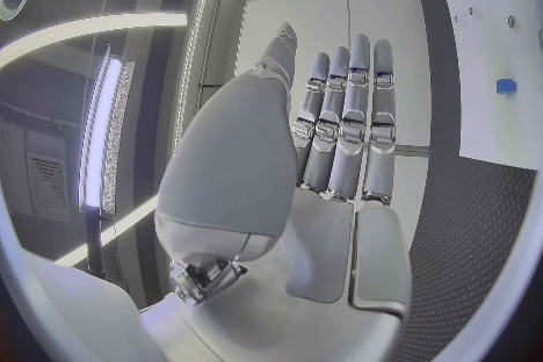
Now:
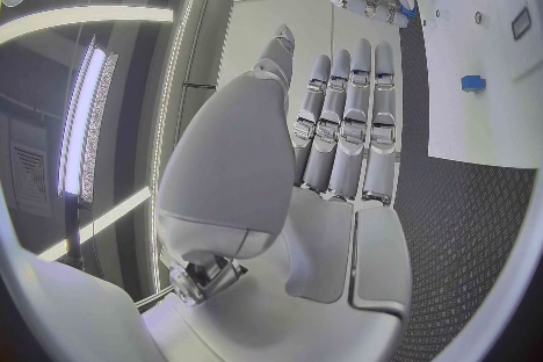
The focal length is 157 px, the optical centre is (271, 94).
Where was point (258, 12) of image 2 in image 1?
[272, 9]
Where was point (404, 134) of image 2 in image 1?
[433, 132]
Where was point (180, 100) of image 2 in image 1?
[196, 102]
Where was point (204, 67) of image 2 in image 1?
[220, 68]
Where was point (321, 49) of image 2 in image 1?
[340, 43]
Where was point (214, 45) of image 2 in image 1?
[228, 46]
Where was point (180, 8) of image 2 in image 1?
[192, 11]
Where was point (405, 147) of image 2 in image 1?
[435, 146]
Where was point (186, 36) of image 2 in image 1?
[200, 38]
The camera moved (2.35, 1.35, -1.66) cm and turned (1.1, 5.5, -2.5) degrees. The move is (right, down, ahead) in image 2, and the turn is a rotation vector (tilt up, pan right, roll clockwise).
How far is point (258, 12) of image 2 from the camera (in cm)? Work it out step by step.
Same point in image 1: (272, 9)
Lens distortion: too large to triangulate
Depth ≈ 114.8 cm
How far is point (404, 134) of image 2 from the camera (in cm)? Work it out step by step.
Same point in image 1: (433, 132)
Lens distortion: too large to triangulate
Depth ≈ 26.4 cm
